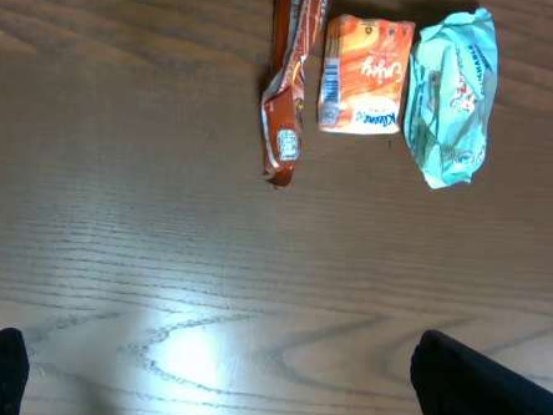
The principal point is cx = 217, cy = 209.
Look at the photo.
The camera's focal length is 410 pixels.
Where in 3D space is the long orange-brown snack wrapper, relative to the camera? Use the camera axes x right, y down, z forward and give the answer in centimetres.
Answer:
(4.9, -12.4, 24.6)
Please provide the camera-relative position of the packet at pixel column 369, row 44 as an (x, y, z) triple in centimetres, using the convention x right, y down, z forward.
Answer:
(9.6, -10.5, 25.6)
